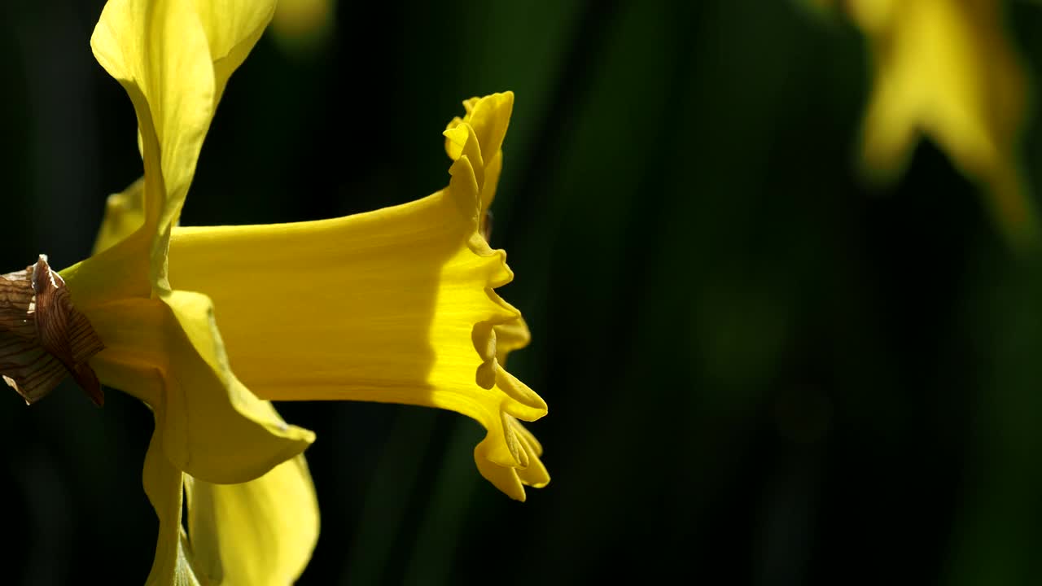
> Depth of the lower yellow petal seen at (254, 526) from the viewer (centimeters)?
20.1 centimeters
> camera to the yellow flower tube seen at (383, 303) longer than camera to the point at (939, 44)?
nope
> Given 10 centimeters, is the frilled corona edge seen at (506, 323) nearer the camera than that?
nope
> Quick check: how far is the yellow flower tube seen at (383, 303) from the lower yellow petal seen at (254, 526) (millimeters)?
37 millimeters
